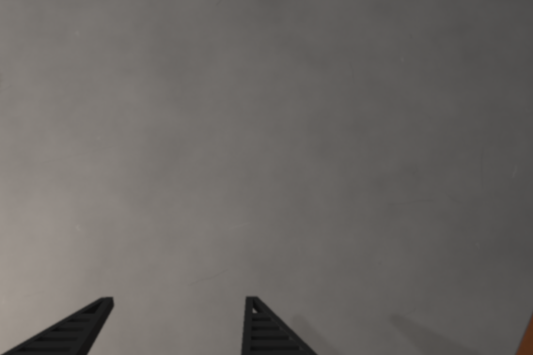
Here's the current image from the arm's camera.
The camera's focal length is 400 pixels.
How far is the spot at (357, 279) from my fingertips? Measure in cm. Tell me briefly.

It measures 14.7 centimeters.

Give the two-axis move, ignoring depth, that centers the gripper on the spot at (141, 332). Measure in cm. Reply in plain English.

4.8 centimeters to the left and 8.3 centimeters down in the tool frame.

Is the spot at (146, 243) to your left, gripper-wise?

yes

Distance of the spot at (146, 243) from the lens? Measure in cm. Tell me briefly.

I'd estimate 27.3 centimeters.

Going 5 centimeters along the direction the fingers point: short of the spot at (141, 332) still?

yes

